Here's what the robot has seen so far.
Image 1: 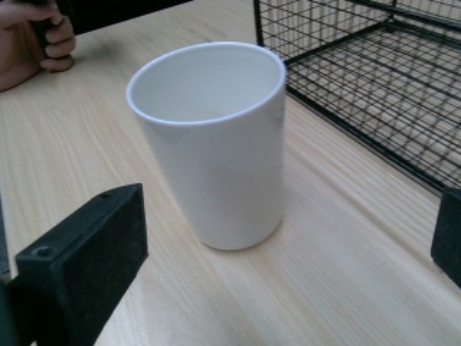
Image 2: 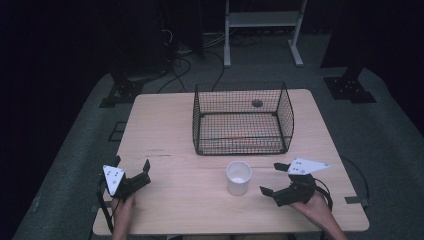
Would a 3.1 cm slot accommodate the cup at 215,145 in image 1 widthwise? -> nope
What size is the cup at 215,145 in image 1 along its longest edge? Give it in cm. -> 11.5 cm
